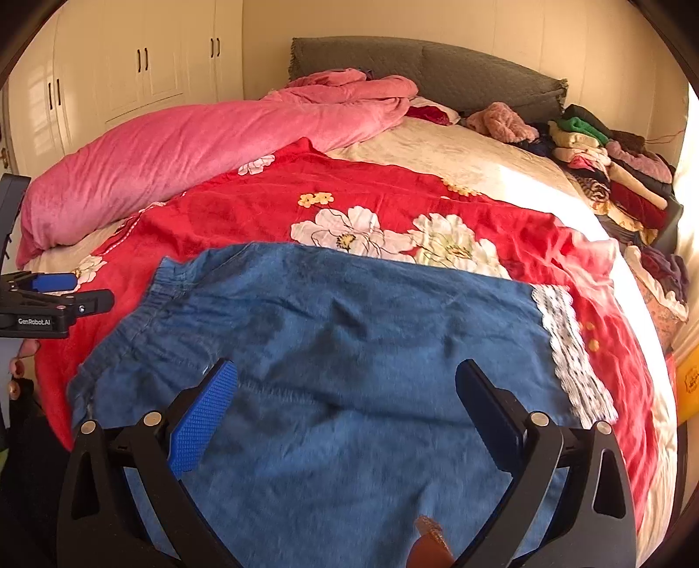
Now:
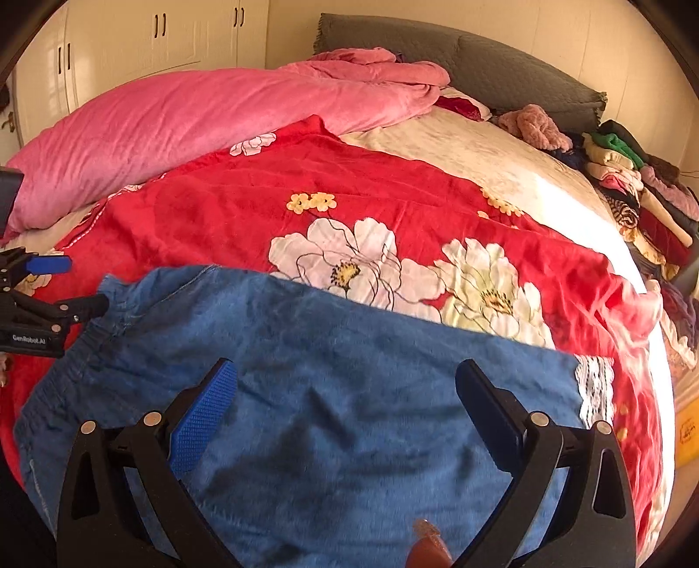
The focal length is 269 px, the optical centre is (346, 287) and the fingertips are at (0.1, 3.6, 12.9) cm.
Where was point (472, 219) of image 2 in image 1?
[435, 200]
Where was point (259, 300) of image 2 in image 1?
[291, 258]
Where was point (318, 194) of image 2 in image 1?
[319, 193]
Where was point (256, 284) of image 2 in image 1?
[287, 249]
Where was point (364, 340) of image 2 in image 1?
[364, 272]
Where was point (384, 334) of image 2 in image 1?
[376, 269]
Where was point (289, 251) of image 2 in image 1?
[305, 231]
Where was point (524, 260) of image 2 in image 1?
[479, 224]
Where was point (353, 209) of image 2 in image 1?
[346, 201]
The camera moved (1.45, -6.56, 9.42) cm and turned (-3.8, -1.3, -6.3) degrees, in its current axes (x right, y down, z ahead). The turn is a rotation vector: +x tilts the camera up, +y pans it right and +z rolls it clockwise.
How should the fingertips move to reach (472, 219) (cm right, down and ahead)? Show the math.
In image 1: (435, 200)
Lens distortion: large, but it mostly cancels out here
Without the rotation = (435, 200) rotated by (3.8, 1.3, 6.3) degrees = (454, 190)
Parallax in y = 190 - 219 = -29 px
Pixels from centre = 190 - 287 = -97 px
Depth = (focal length * move down - pixels from centre * move ahead) / parallax = (269 * (-6.56) - (-97) * 9.42) / (-29) = (-1764.64 - (-913.74)) / (-29) = -850.9 / (-29) = 29.3 cm
Right of the camera ~ 15.4 cm
Down from the camera ~ -8.3 cm
From the fingertips = (right, down, depth) - fingertips = (15.4, -8.3, 29.3) - (0.1, 3.6, 12.9) = (15.3, -11.9, 16.4) cm
Is that point where the fingertips would close? no
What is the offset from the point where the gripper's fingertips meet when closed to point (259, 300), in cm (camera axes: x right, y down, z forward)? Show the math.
In image 1: (291, 258)
Lens distortion: small
Without the rotation = (291, 258) rotated by (3.8, 1.3, 6.3) degrees = (301, 234)
Parallax in y = 234 - 300 = -66 px
Pixels from centre = 234 - 287 = -53 px
Depth = (focal length * move down - pixels from centre * move ahead) / parallax = (269 * (-6.56) - (-53) * 9.42) / (-66) = (-1764.64 - (-499.26)) / (-66) = -1265.38 / (-66) = 19.2 cm
Right of the camera ~ -6.4 cm
Down from the camera ~ 0.9 cm
From the fingertips = (right, down, depth) - fingertips = (-6.4, 0.9, 19.2) - (0.1, 3.6, 12.9) = (-6.5, -2.7, 6.3) cm
Is that point where the fingertips would close? no
